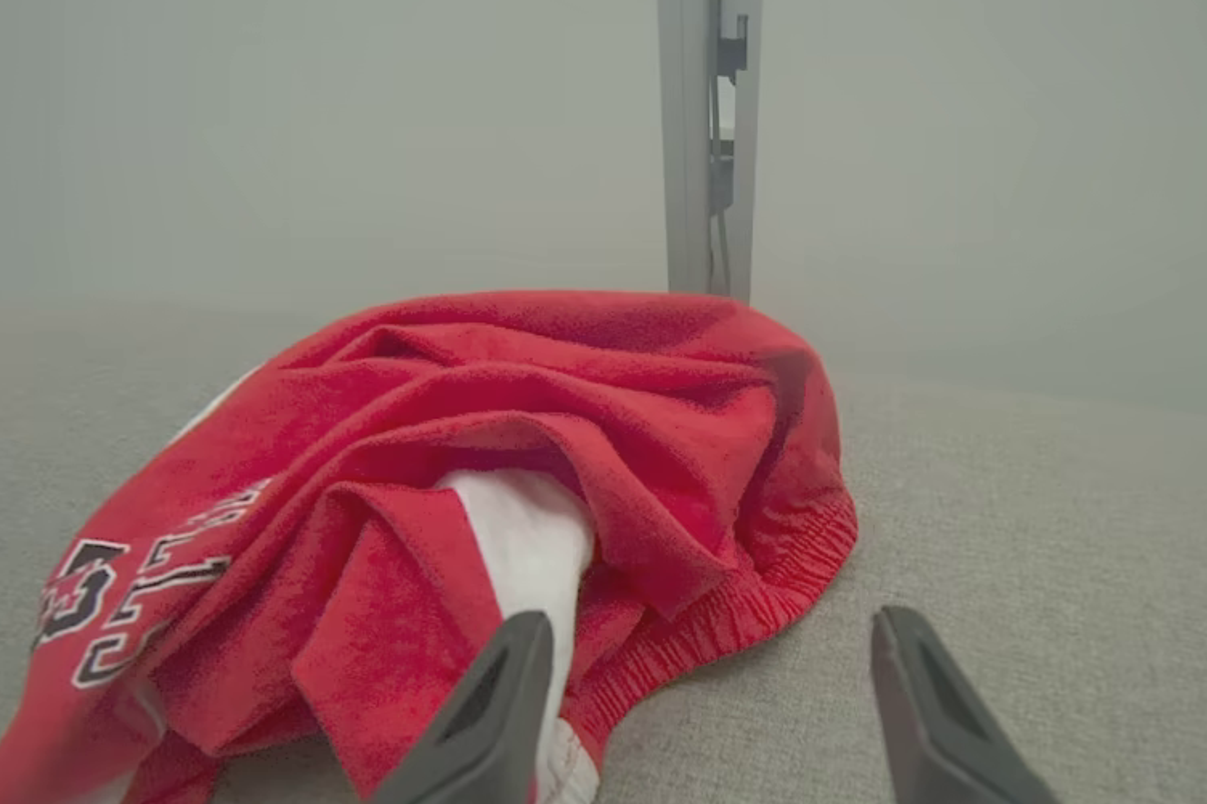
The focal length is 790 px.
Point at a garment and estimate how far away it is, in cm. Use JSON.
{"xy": [443, 467], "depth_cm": 16.5}
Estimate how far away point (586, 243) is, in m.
0.71
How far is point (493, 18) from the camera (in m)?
0.62
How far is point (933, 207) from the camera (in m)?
0.62
